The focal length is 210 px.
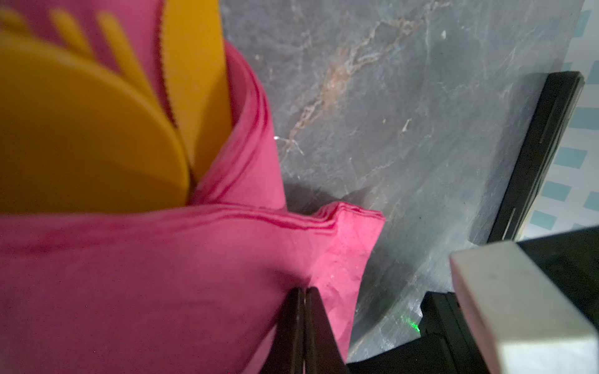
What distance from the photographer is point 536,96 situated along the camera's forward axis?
0.26m

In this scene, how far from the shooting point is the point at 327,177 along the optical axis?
8.9cm

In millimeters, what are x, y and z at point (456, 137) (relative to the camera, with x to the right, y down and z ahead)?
(112, -29, 153)

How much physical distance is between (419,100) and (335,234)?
81mm

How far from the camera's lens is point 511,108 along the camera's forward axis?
0.695ft

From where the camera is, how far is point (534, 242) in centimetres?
6.7

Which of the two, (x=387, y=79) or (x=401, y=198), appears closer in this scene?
(x=387, y=79)

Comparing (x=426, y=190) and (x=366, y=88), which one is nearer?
(x=366, y=88)

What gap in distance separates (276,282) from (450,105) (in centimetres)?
14.3

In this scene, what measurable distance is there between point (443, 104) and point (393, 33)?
0.07 m

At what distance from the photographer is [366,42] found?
0.08 metres

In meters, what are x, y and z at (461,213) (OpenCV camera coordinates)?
(0.163, 0.032, 0.215)

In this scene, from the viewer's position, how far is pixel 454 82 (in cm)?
12.9

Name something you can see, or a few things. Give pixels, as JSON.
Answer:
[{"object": "fork", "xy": [113, 42]}, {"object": "orange spoon", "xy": [81, 130]}, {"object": "pink napkin", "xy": [163, 275]}, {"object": "flat orange strip", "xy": [194, 81]}]

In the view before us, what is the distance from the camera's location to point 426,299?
139 millimetres

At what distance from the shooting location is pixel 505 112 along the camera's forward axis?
204mm

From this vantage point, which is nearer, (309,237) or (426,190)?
(309,237)

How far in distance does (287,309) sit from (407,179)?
0.10m
